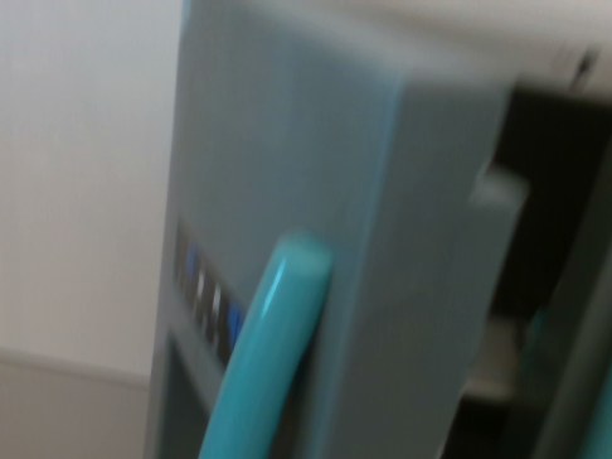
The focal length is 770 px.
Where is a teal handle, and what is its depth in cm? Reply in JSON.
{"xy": [291, 293], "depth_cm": 20.6}
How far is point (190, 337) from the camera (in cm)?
32.2
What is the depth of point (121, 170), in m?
0.52
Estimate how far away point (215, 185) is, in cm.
28.7
